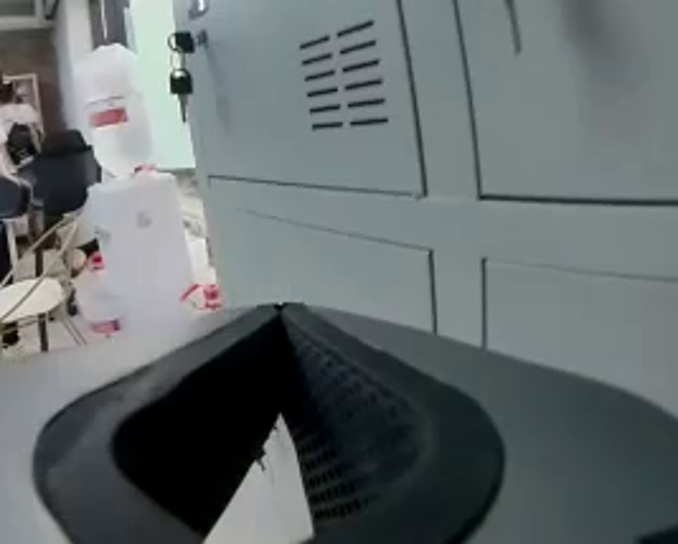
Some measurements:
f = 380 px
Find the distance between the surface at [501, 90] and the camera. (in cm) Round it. The estimated depth of the surface at [501, 90] from the camera is 15 centimetres.
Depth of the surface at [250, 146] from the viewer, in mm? The distance between the lens and the surface at [250, 146] is 305 millimetres.
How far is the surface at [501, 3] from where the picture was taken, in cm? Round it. The surface at [501, 3] sits 13 centimetres from the camera.
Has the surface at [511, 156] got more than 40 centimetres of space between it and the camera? No.
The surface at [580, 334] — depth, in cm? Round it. The camera sees the surface at [580, 334] at a depth of 18 centimetres.
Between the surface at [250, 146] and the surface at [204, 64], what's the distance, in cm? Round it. A straight line from the surface at [250, 146] to the surface at [204, 64] would be 10 centimetres long.
